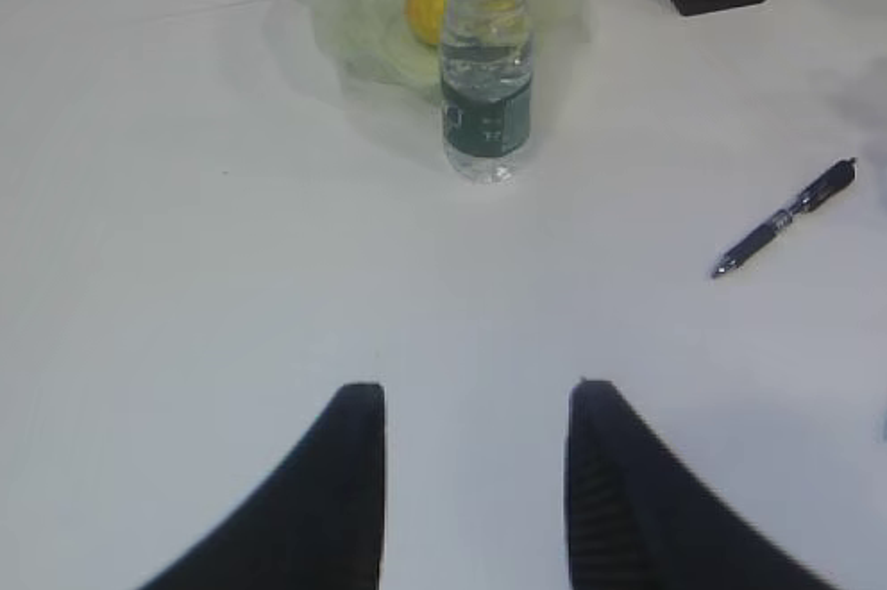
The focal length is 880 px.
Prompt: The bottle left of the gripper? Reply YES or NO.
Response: NO

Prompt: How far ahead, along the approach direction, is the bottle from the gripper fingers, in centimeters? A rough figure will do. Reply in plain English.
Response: The gripper's remaining advance to be level with the bottle is 41 cm.

